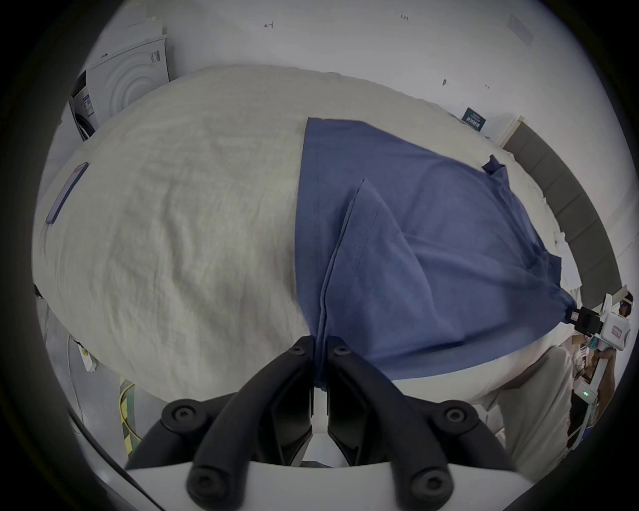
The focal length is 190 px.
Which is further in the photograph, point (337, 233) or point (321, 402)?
point (337, 233)

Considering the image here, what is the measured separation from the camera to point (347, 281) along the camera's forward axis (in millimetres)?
140

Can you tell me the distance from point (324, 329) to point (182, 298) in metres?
0.112

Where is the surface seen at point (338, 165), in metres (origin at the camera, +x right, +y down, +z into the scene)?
(0.023, -0.110, 0.213)

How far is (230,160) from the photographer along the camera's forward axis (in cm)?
19.2

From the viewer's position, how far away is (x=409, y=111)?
42.2 cm

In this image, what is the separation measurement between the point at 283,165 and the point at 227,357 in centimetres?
19.9

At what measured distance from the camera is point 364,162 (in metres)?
0.225

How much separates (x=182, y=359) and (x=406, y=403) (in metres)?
0.142

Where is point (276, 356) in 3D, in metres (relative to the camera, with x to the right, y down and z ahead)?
(-0.030, 0.068, 0.115)

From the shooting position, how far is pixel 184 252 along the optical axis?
0.135 meters

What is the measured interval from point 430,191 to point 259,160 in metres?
0.229

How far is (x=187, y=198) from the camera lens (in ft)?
0.522

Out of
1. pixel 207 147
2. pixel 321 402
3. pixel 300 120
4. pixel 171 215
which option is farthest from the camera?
pixel 300 120

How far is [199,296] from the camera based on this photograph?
0.123m

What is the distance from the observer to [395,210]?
7.48 inches

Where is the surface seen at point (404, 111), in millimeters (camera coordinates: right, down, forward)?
(249, -426, 412)

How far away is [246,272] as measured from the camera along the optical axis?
0.138 metres

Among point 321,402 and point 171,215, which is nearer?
point 321,402

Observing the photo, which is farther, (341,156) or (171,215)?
(341,156)

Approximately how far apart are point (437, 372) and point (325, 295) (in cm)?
12.4

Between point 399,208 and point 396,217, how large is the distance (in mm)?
17

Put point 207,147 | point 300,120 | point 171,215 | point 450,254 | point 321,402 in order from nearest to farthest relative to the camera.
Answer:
point 321,402
point 171,215
point 450,254
point 207,147
point 300,120
